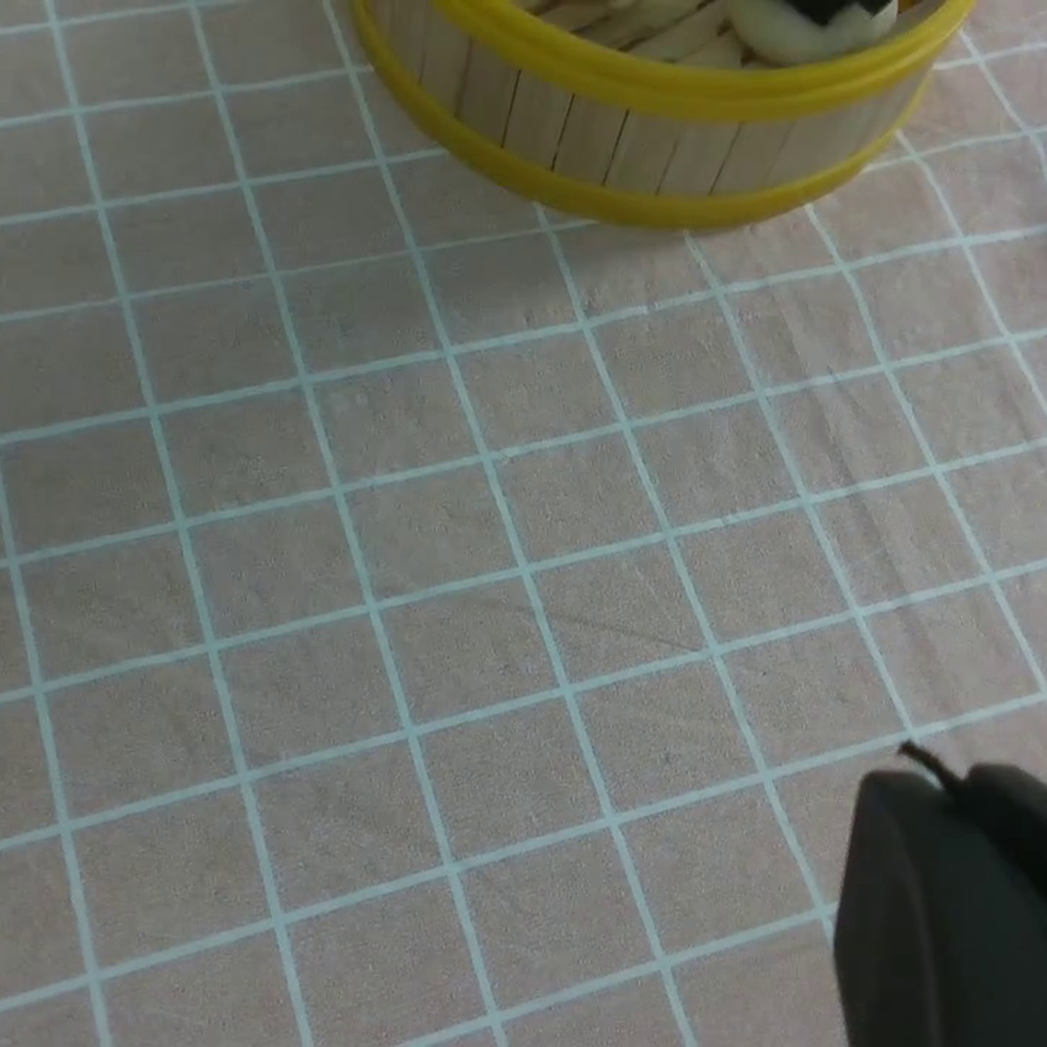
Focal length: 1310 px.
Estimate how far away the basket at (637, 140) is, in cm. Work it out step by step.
Real size ≈ 17.3 cm
Edge pixels: (410, 114), (908, 114)
Apparent size = 908 - 410 = 498 px
Depth = focal length × real size / apparent size = 1310 × 17.3 / 498 = 45.5 cm
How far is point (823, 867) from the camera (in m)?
0.38
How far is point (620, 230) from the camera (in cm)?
47.1
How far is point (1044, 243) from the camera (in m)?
0.50
